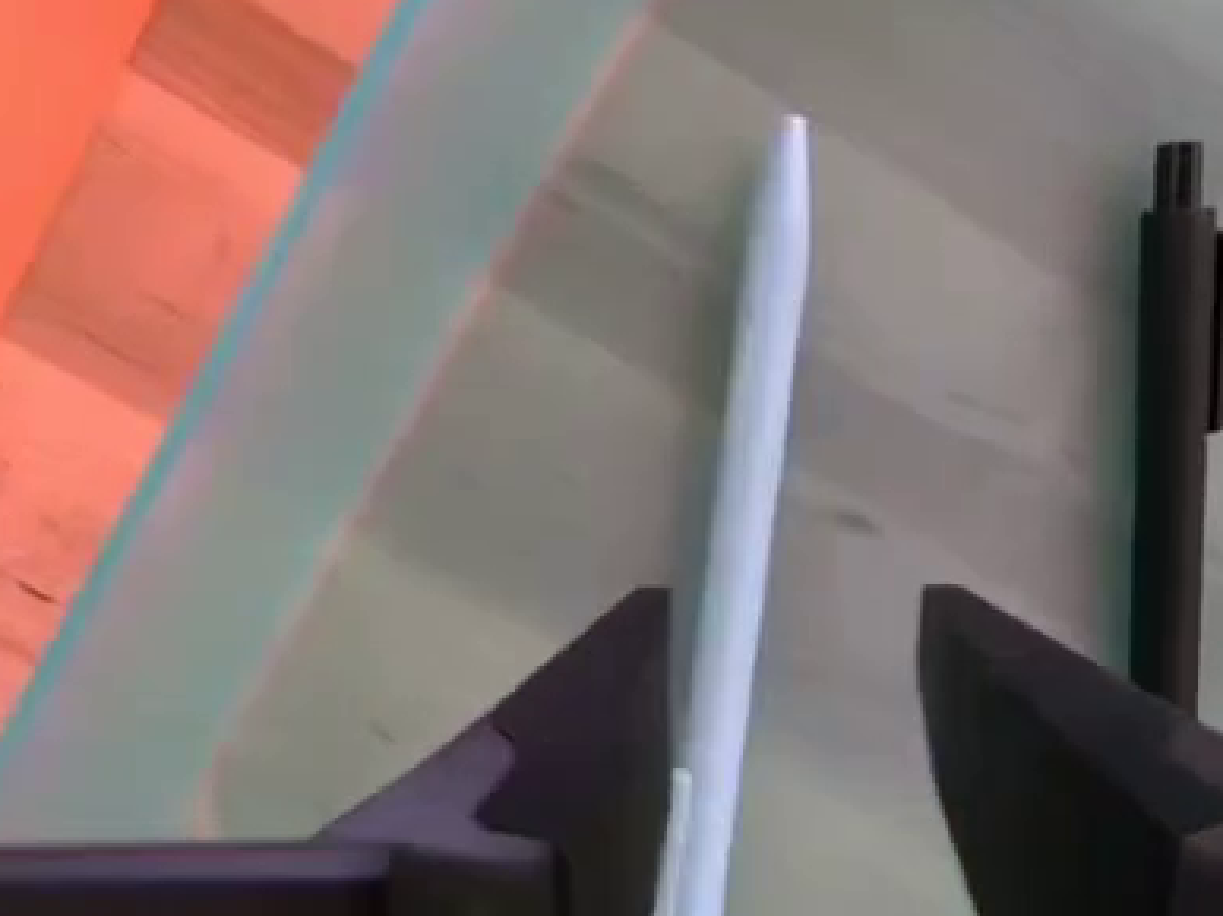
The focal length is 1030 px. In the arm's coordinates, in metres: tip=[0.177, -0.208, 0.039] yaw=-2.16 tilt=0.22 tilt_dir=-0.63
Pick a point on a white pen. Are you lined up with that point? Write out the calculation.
White pen: at (753, 386)
Where the gripper would land: (780, 532)
Gap right in the picture: about -0.004 m
Gap up in the picture: about 0.022 m
Picture right, in the arm's axes = (cos(yaw), sin(yaw)) = (cos(-2.16), sin(-2.16)) = (-0.556, -0.831)
Picture up, in the arm's axes = (-sin(yaw), cos(yaw)) = (0.831, -0.556)
Move = gap right * picture right + gap up * picture up = -0.004 * (-0.556, -0.831) + 0.022 * (0.831, -0.556) = (0.021, -0.009) m
New position = tip + move = (0.177, -0.208) + (0.021, -0.009) = (0.198, -0.217) m
Length of the move = sqrt(0.021^2 + (-0.009)^2) = 0.023 m
Lined up (within 0.02 m)? 0.023 >= 0.02, so no
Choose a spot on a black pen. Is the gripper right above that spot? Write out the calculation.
Black pen: at (1177, 424)
Where the gripper would land: (780, 532)
Gap right in the picture: about 0.058 m
Gap up in the picture: about 0.017 m
Picture right, in the arm's axes = (cos(yaw), sin(yaw)) = (cos(-2.16), sin(-2.16)) = (-0.556, -0.831)
Picture up, in the arm's axes = (-sin(yaw), cos(yaw)) = (0.831, -0.556)
Move = gap right * picture right + gap up * picture up = 0.058 * (-0.556, -0.831) + 0.017 * (0.831, -0.556) = (-0.018, -0.058) m
New position = tip + move = (0.177, -0.208) + (-0.018, -0.058) = (0.159, -0.266) m
Length of the move = sqrt((-0.018)^2 + (-0.058)^2) = 0.061 m
Lined up (within 0.02 m)? 0.061 >= 0.02, so no
